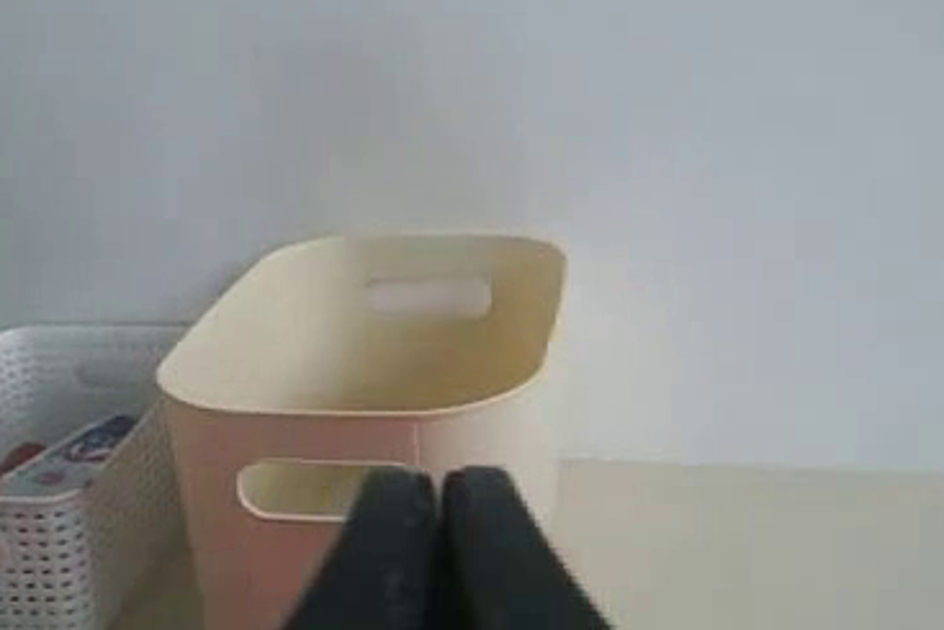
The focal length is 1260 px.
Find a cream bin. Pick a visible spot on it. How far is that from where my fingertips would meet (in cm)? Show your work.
Where the fingertips would meet: at (436, 565), depth: about 12.0 cm
Cream bin: at (363, 415), depth: about 51.6 cm
Ahead = object depth - fingertip depth = 51.6 - 12.0 = 39.6 cm
Right of the fingertips: about -2.4 cm
Down from the fingertips: about 5.0 cm
Distance = sqrt(ahead^2 + right^2 + down^2) = sqrt(39.6^2 + (-2.4)^2 + 5.0^2) = 40.0 cm
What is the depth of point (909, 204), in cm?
68.0
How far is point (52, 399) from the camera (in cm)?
80.5
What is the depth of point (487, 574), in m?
0.094
